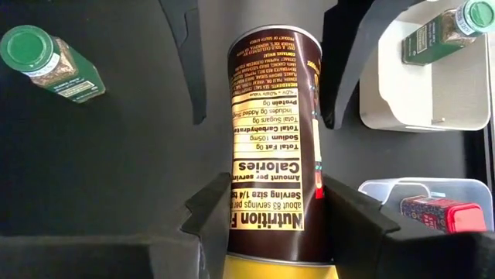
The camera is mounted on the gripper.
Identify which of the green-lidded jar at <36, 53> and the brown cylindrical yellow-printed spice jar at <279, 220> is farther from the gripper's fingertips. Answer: the green-lidded jar
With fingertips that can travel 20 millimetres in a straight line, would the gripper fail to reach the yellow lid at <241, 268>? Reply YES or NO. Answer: YES
